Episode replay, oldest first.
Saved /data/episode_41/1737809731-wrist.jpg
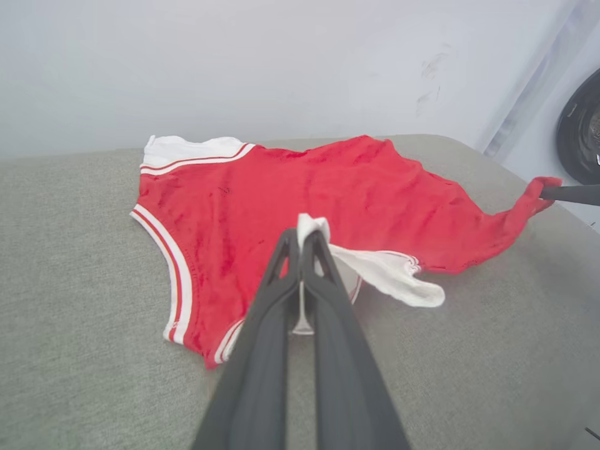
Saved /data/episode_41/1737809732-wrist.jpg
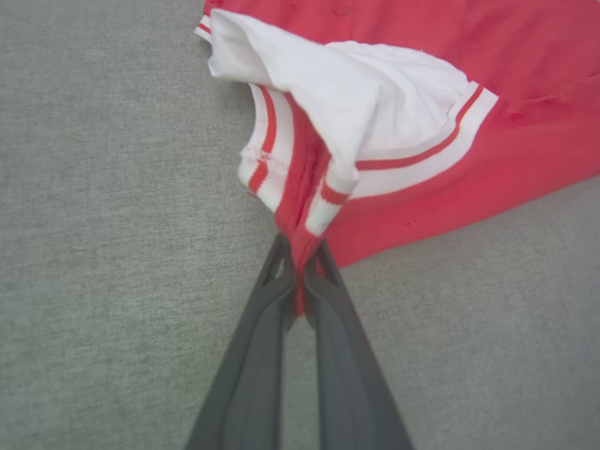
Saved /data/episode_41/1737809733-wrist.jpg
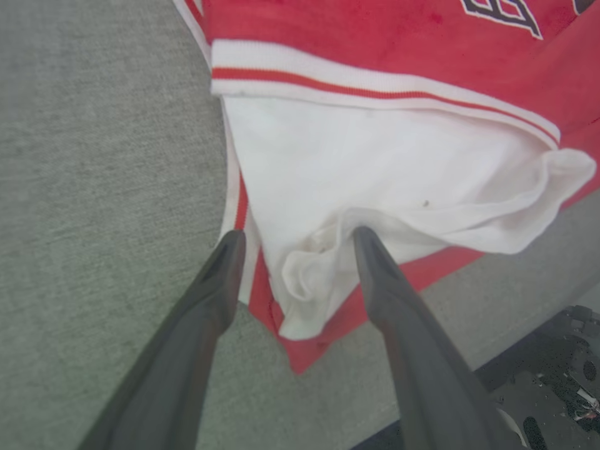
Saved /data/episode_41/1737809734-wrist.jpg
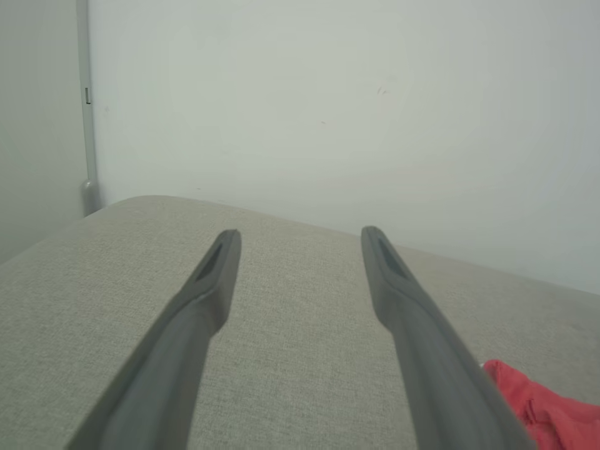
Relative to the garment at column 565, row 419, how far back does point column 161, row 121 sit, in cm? 48 cm
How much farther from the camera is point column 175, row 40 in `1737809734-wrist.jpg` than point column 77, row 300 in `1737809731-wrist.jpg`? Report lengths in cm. 40 cm
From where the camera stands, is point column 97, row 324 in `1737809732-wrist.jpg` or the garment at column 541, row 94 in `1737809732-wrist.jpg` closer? Point column 97, row 324 in `1737809732-wrist.jpg`
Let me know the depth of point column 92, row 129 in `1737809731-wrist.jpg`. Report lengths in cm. 55 cm
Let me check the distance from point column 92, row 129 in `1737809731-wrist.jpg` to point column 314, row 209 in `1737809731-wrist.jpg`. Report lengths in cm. 46 cm
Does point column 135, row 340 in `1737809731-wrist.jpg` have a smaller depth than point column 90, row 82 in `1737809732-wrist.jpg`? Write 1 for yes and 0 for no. 0
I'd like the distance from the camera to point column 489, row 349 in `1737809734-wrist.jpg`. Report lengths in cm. 33 cm
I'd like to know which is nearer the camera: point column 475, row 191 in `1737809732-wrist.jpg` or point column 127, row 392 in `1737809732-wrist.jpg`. Point column 127, row 392 in `1737809732-wrist.jpg`
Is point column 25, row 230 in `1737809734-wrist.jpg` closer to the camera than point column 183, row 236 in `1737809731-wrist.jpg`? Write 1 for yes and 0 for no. 0
